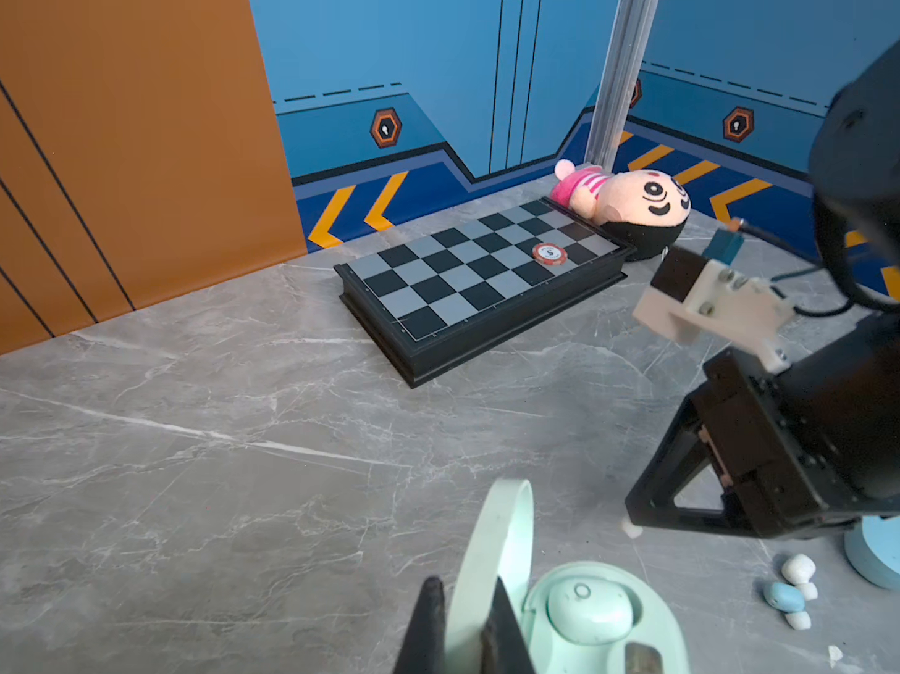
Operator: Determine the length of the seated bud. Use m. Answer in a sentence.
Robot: The estimate for the length of the seated bud is 0.022 metres.
